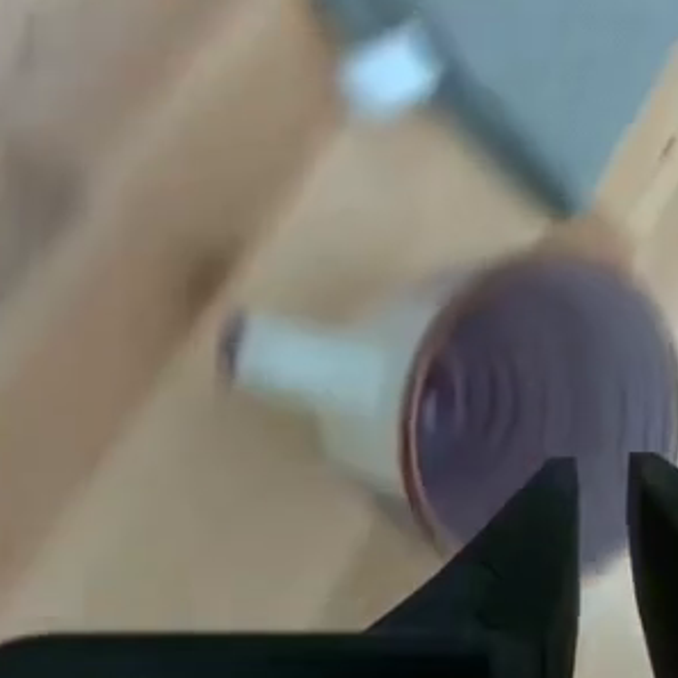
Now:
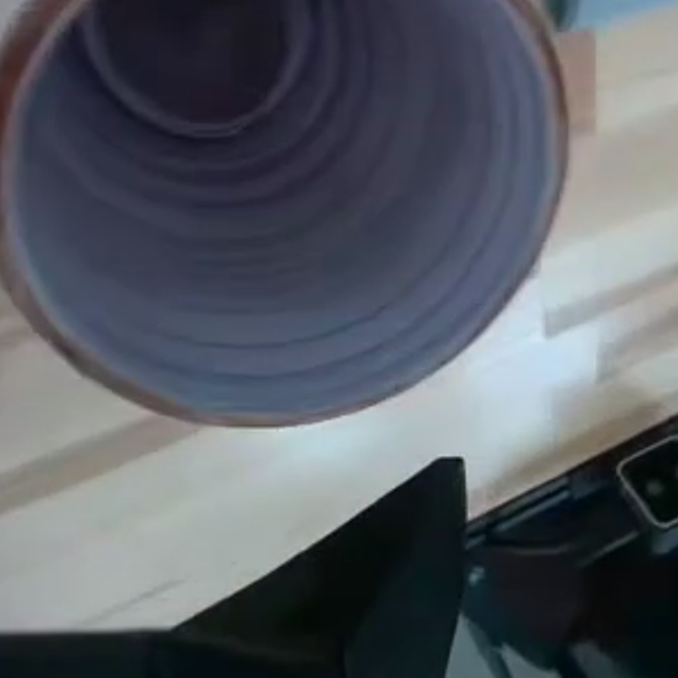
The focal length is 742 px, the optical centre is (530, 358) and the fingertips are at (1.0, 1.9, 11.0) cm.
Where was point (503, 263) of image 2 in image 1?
[662, 368]
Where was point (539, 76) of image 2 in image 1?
[603, 270]
